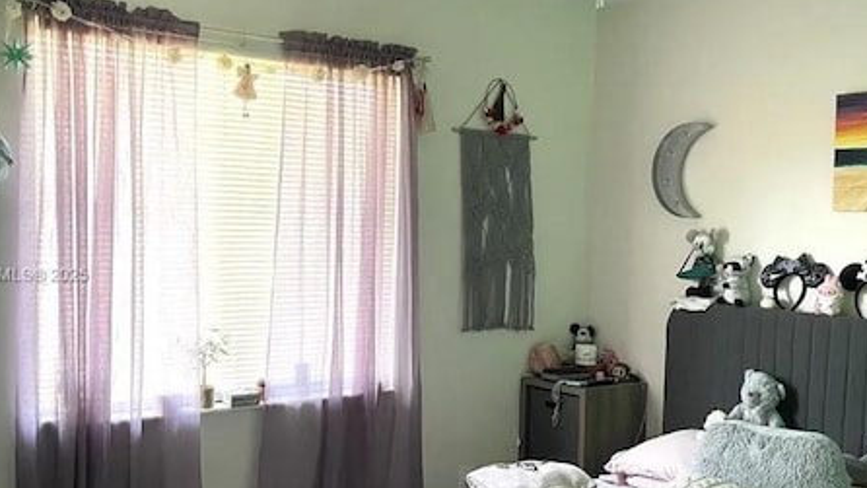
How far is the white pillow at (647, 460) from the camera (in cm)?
335.0
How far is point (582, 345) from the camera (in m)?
4.219
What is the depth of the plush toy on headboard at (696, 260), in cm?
378.5
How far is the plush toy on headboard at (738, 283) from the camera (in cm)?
366.4
